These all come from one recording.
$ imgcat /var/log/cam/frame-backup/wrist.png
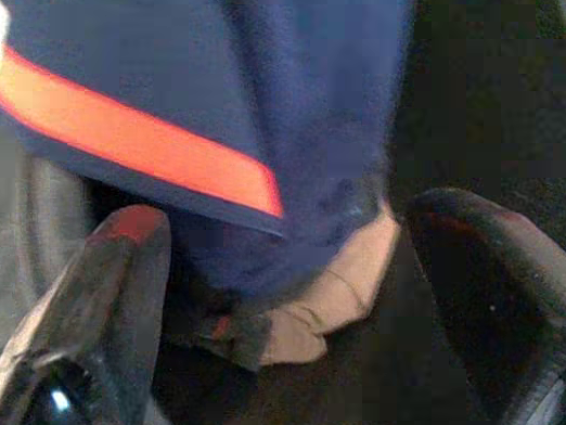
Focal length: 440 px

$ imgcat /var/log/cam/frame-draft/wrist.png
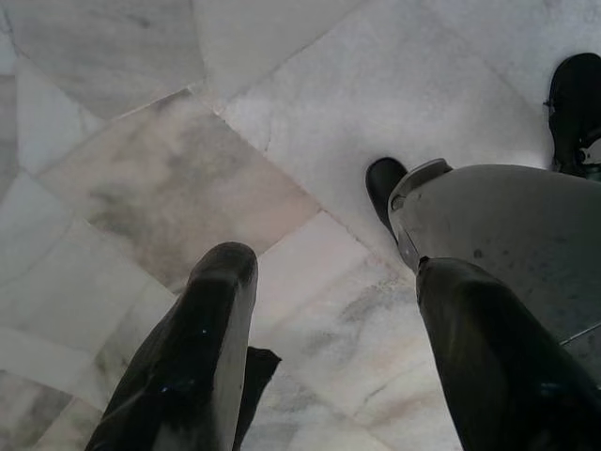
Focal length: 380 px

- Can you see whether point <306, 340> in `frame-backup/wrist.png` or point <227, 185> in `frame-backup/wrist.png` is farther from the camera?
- Point <306, 340> in `frame-backup/wrist.png`.
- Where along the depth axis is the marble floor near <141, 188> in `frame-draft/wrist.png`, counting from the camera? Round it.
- 67 centimetres.
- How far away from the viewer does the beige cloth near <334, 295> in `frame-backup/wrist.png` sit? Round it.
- 31 centimetres.
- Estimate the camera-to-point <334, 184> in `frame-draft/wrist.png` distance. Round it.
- 63 centimetres.
